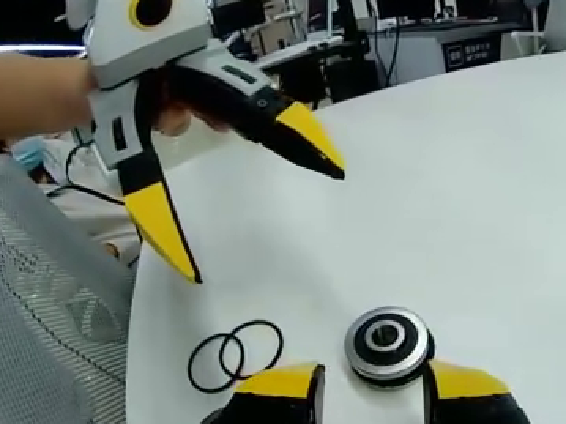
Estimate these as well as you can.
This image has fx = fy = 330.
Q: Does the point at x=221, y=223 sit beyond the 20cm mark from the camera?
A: Yes
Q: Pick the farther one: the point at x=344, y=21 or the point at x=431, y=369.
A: The point at x=344, y=21
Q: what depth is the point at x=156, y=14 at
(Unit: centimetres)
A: Around 15.4cm
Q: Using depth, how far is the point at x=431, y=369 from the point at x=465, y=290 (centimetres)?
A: Around 9.8cm
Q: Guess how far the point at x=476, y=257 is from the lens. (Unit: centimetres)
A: Around 18.7cm
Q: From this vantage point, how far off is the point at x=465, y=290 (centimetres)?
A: Around 17.0cm
